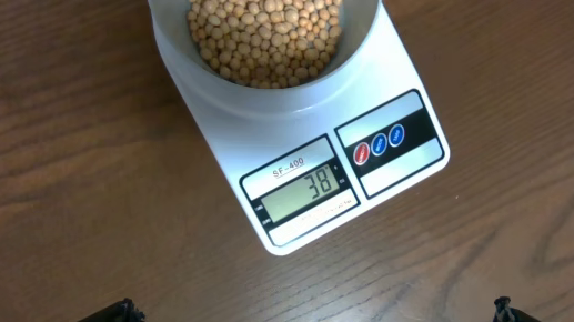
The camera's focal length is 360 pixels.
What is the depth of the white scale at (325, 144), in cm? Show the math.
True span ≈ 15.1 cm
Edges: (204, 135), (397, 32)
Apparent span = √((397 − 204)² + (135 − 32)²) = 219 px
Distance from the camera = focal length × true span / apparent span = 360 × 15.1 / 219 = 24.8 cm
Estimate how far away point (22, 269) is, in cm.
23.9
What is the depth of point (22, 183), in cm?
23.9
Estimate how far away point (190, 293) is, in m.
0.25
